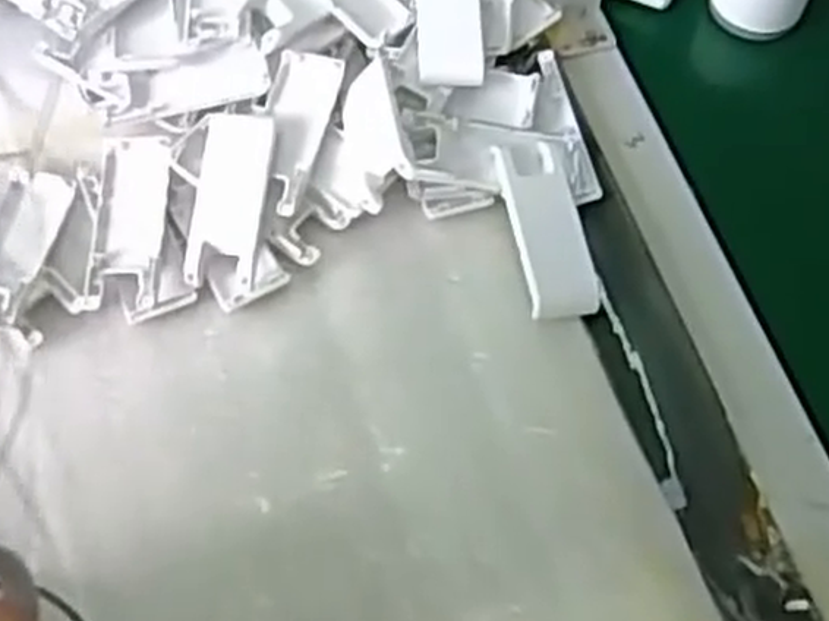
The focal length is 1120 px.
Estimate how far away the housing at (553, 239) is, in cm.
62.5
